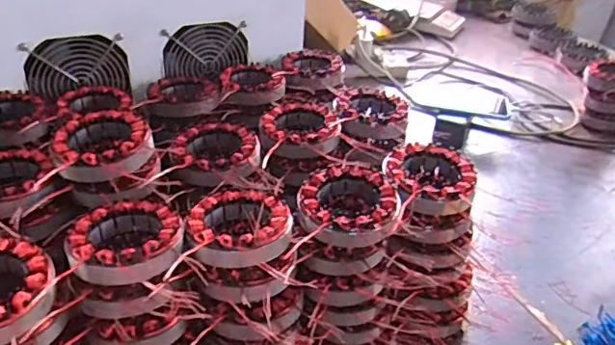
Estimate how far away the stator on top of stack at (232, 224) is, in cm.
45.7
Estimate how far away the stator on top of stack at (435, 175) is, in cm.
52.0
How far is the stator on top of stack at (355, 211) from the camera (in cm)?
48.6
